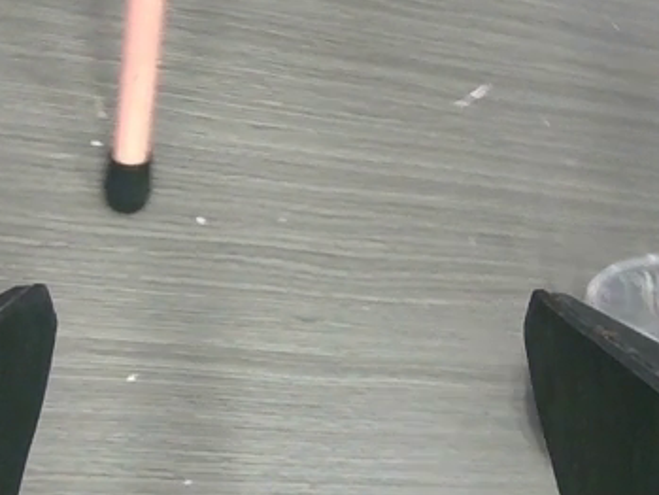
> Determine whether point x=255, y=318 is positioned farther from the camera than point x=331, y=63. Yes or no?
no
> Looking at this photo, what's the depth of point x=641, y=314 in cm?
40.7
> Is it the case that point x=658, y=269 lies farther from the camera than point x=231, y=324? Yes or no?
yes
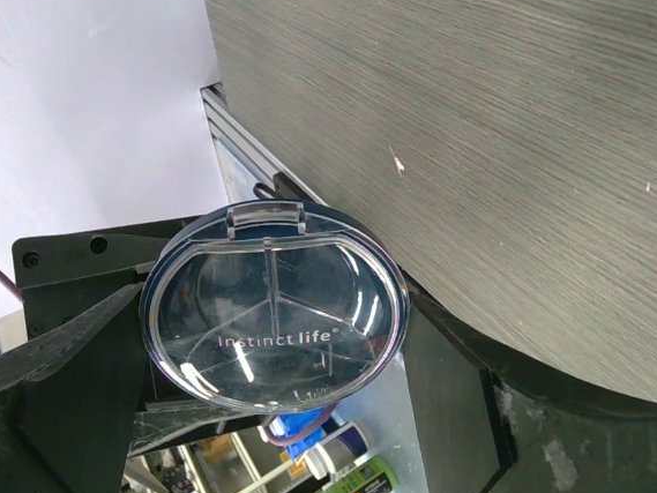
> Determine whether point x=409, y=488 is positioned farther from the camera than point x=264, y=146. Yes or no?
yes
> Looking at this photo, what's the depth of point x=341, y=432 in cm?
73.8
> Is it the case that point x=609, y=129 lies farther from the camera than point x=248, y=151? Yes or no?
no
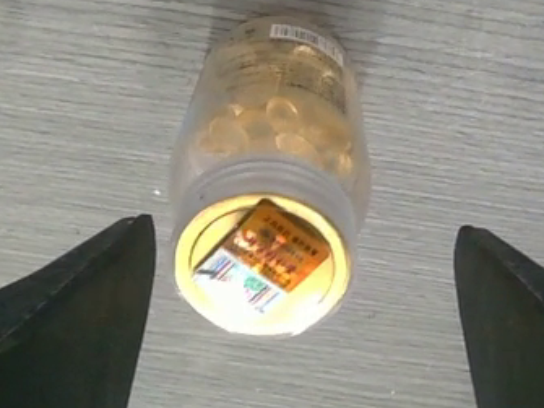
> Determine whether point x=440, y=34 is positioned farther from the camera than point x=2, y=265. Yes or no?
no
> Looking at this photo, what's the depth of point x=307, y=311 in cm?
15.1
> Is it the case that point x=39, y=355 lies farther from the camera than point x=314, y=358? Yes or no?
no
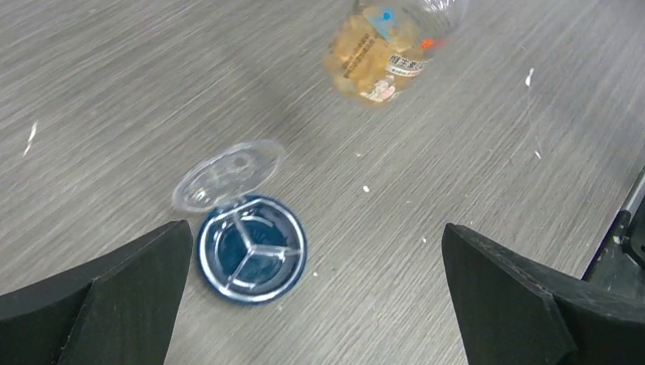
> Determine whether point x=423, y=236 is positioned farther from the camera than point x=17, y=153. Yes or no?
yes
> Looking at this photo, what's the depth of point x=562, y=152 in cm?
42.5
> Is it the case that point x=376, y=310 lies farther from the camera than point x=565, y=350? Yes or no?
yes
